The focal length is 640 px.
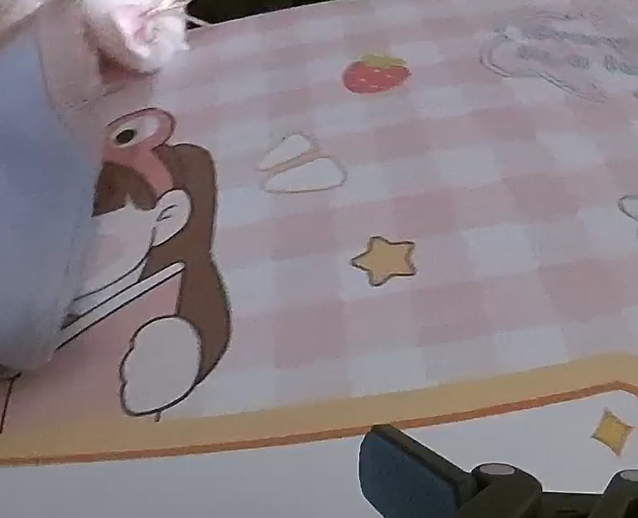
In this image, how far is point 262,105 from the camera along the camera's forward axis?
13.73 inches

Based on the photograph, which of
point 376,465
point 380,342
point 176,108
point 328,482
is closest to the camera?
point 376,465

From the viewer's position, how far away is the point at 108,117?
14.76 inches

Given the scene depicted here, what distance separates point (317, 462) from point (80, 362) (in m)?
0.108

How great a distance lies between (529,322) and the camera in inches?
8.89

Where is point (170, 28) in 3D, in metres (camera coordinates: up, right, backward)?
(0.149, -0.090, -0.388)

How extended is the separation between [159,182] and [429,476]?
0.249 metres

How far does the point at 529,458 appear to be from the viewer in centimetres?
19.1

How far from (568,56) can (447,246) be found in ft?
0.529

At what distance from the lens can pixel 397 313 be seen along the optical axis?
239mm

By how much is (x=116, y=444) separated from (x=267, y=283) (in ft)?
0.286

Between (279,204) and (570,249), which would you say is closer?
(570,249)

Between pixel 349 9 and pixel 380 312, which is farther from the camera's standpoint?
pixel 349 9

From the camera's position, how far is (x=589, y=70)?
32.2cm

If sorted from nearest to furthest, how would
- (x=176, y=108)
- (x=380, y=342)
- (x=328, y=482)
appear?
(x=328, y=482) → (x=380, y=342) → (x=176, y=108)

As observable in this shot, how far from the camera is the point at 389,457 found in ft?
0.388

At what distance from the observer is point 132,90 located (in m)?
0.392

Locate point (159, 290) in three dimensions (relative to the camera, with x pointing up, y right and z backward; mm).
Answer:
(-13, -67, -266)

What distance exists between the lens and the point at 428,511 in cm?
10.3

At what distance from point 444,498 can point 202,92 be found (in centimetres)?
31.9

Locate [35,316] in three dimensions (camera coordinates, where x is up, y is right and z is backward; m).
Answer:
(-0.022, -0.108, -0.230)

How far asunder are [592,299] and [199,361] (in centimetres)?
15.0

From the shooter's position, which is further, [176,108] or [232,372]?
[176,108]
